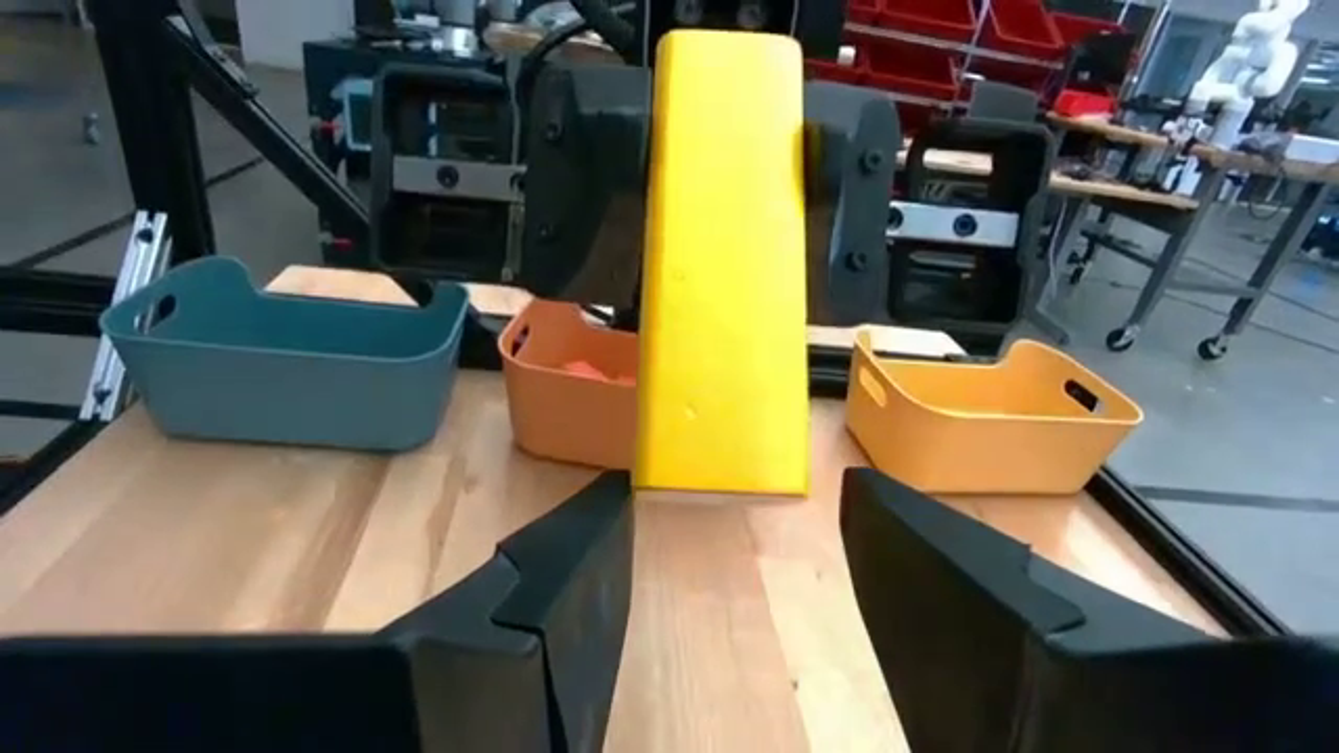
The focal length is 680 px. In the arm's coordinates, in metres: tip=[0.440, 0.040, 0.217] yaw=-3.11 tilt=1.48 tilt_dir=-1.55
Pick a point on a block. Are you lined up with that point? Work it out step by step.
Block: at (724, 262)
Where the gripper would land, going straight down: (738, 494)
Error right in the picture ~ -0.005 m
Error up in the picture ~ 0.021 m
Picture right, in the arm's axes = (cos(yaw), sin(yaw)) = (cos(-3.11), sin(-3.11)) = (-1.000, -0.032)
Picture up, in the arm's axes = (-sin(yaw), cos(yaw)) = (0.032, -1.000)
Move = error right * picture right + error up * picture up = -0.005 * (-1.000, -0.032) + 0.021 * (0.032, -1.000) = (0.006, -0.021) m
New position = tip + move = (0.440, 0.040) + (0.006, -0.021) = (0.446, 0.019) m
Length of the move = sqrt(0.006**2 + (-0.021)**2) = 0.022 m
Lined up (within 0.02 m)? 0.022 >= 0.02, so no
